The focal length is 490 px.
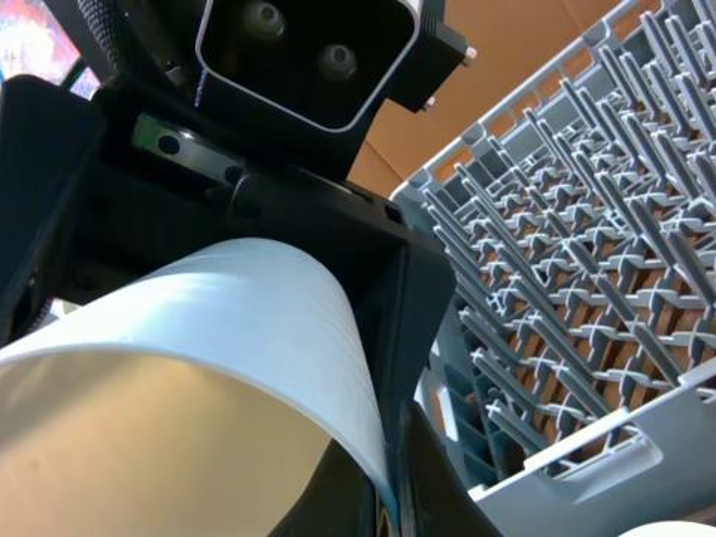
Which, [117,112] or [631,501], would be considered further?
[631,501]

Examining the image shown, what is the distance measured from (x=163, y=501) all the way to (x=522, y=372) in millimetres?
384

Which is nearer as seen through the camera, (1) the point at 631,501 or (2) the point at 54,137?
(2) the point at 54,137

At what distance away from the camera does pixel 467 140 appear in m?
0.648

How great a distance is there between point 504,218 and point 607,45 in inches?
9.17

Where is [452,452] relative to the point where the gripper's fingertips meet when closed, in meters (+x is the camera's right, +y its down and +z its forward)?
(0.067, 0.101, 0.258)

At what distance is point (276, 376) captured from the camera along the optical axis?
6.8cm

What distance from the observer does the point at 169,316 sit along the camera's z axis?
0.073 metres

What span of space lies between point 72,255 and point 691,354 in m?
0.366

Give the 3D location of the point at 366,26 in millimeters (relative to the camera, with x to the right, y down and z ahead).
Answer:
(2, -54, 108)

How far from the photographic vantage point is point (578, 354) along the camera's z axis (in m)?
0.387

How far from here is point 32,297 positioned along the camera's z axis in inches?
4.29

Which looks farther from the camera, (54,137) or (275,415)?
(275,415)

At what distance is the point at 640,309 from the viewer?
0.391 m

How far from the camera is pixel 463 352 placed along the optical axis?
0.494 m

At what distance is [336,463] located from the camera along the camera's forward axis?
7.2cm

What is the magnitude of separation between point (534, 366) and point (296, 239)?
1.127ft

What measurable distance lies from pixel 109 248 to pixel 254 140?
0.051 m

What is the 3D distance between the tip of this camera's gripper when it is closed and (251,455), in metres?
0.047

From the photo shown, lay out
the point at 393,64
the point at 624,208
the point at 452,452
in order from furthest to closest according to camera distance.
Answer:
the point at 624,208 > the point at 452,452 > the point at 393,64

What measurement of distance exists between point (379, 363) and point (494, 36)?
0.772 meters

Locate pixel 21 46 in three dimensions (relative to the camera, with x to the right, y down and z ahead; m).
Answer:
(-0.632, -0.417, 0.925)

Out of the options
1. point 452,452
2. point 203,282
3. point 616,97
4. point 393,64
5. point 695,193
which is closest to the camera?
point 203,282

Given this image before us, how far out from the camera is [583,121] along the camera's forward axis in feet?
1.941

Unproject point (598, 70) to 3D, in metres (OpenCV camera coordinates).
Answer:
(0.291, -0.239, 0.569)

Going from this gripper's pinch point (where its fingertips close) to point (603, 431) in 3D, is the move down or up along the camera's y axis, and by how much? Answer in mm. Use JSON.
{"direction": "down", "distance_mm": 52}

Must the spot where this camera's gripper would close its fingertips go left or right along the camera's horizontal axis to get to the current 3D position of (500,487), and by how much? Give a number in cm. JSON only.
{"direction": "right", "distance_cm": 7.9}
